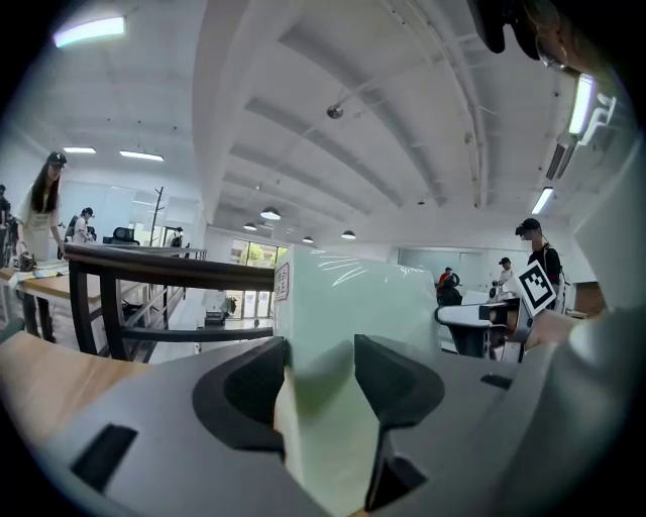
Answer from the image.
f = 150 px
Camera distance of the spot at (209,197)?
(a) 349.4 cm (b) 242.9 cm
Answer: (a) 349.4 cm
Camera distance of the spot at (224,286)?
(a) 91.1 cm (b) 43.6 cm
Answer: (b) 43.6 cm
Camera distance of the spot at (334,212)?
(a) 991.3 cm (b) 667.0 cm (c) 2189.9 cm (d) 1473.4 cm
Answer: (b) 667.0 cm
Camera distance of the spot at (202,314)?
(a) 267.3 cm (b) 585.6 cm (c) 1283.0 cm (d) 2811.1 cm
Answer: (b) 585.6 cm
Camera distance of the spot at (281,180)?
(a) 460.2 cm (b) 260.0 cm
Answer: (a) 460.2 cm
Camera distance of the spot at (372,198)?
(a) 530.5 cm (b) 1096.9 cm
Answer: (a) 530.5 cm
